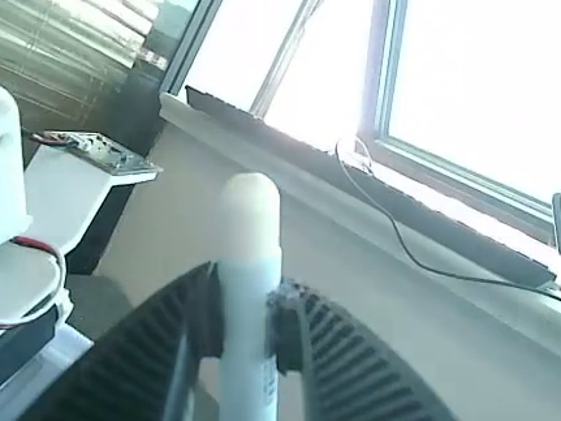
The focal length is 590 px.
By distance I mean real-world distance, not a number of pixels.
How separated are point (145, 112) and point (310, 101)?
309 mm

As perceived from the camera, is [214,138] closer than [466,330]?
No

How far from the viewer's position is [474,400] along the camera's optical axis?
478 mm

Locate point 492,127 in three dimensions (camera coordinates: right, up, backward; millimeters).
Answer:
(327, 129, -899)

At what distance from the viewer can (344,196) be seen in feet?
1.80

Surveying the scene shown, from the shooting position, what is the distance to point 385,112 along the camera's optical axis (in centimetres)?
103.1

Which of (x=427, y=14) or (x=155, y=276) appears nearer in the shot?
(x=155, y=276)

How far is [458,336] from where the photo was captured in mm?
491

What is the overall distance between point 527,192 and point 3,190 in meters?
0.83

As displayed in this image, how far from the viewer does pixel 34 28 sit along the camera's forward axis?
0.67 m

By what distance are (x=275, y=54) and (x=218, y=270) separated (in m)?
0.79

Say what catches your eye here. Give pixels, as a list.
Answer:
- pen (249, 214)

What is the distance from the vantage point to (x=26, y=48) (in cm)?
67.7

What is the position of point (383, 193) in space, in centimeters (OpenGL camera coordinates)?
(9.2, 1.5, -52.5)

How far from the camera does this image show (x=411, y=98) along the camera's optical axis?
99.2 centimetres

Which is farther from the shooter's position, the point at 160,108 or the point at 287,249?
the point at 160,108

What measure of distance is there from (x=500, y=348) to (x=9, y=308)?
0.39m

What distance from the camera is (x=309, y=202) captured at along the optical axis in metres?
0.58
